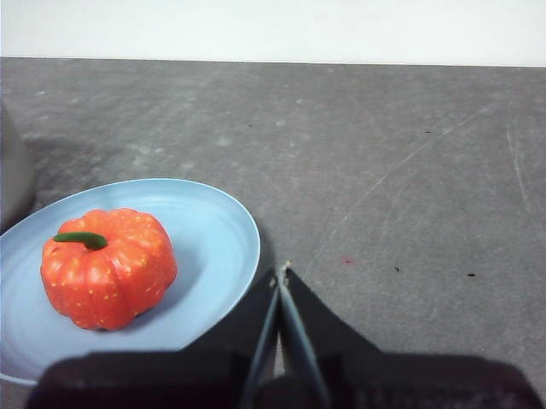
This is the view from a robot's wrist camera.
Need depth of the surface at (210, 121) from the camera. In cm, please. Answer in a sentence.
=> In this image, the depth of the surface at (210, 121) is roughly 51.8 cm.
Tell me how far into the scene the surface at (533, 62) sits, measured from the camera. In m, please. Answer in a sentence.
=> The surface at (533, 62) lies at roughly 0.670 m from the camera.
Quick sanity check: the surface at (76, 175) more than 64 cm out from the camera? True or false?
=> false
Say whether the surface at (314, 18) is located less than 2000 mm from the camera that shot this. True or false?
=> true
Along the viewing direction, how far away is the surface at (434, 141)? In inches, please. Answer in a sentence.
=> Relative to the camera, the surface at (434, 141) sits at a depth of 17.8 in.
